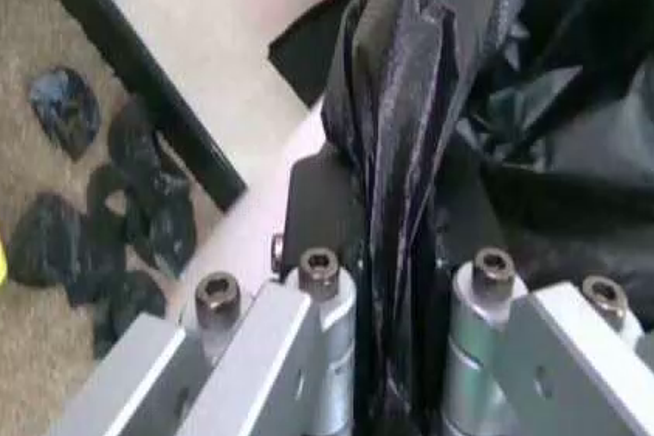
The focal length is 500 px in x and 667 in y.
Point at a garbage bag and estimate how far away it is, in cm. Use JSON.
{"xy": [64, 103], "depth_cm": 45.0}
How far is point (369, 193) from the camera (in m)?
0.10
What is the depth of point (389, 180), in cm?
10.0
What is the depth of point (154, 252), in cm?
50.9
